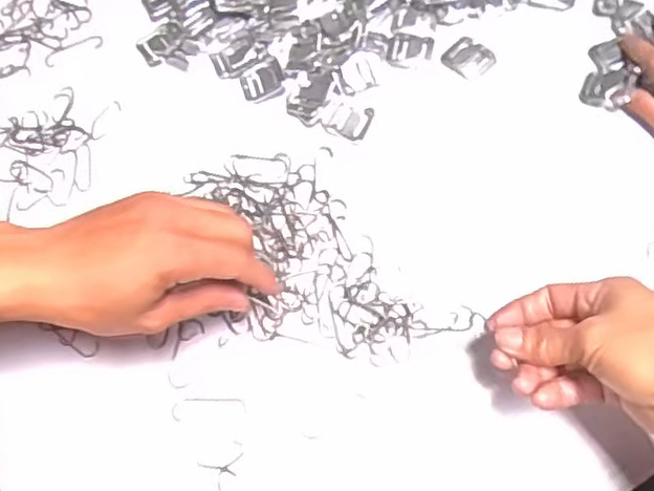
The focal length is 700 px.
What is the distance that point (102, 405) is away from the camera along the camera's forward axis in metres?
0.44

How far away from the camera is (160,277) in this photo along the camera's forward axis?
0.36 meters

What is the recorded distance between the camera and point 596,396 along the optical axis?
1.198 feet

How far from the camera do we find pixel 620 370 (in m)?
0.32

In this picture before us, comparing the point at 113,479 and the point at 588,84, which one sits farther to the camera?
the point at 588,84

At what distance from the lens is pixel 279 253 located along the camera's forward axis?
0.47 metres

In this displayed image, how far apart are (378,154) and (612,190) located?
6.26 inches

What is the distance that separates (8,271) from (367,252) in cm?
21.6

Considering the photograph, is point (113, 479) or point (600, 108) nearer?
point (113, 479)

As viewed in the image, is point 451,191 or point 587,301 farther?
point 451,191

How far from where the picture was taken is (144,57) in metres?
0.54

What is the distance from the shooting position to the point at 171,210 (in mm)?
373

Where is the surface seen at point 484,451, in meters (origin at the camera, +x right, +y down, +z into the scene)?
(0.092, 0.121, 0.410)

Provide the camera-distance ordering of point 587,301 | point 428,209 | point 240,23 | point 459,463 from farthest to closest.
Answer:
point 240,23 → point 428,209 → point 459,463 → point 587,301

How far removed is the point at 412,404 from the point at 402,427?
15 mm

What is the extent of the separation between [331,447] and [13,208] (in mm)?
283

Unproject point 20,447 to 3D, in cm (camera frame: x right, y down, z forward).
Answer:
(-19.3, 12.7, 44.0)

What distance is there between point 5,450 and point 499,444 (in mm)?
306

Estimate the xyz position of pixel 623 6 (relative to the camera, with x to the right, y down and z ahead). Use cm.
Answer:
(21.9, -17.7, 51.8)

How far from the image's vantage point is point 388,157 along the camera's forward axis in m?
0.49

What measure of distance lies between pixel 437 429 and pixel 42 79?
0.40m

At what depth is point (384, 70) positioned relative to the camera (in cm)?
52.1

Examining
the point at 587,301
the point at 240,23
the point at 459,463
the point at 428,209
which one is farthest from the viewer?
the point at 240,23
